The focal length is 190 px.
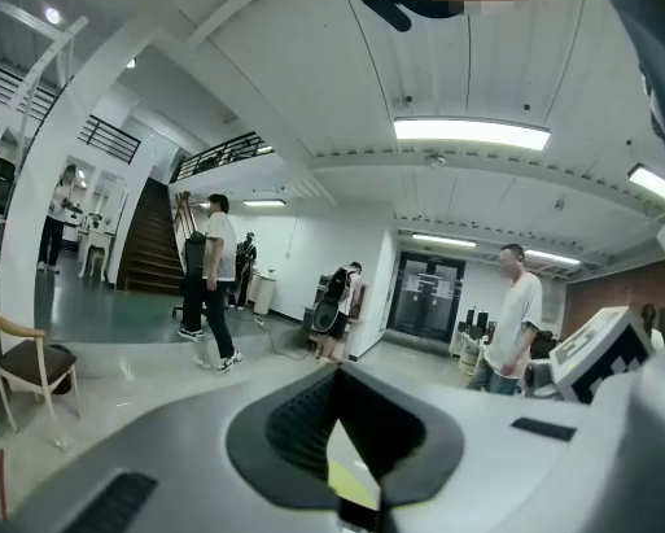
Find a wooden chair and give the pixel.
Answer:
(30, 365)

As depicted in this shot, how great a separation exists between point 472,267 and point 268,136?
17.294 feet

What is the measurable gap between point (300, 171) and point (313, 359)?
261.8 cm

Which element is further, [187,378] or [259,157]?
[259,157]

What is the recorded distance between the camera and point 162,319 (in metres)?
1.706

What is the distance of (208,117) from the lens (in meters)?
4.115

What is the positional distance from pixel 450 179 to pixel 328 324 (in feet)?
7.820

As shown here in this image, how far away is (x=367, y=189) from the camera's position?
2986 mm

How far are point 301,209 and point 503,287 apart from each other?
529.7 centimetres

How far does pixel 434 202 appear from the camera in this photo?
9.086 feet

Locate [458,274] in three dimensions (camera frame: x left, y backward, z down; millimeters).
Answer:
(-3312, -4616, 200)

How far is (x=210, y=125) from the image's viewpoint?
438.5cm

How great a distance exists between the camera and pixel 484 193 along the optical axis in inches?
83.59

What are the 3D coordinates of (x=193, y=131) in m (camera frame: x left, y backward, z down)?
(4.107, -4.388, -4.011)

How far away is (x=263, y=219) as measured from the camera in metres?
4.232

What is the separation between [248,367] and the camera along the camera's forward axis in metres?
1.879

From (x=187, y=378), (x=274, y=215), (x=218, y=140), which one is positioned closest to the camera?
(x=187, y=378)

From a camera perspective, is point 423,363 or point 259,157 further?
point 423,363
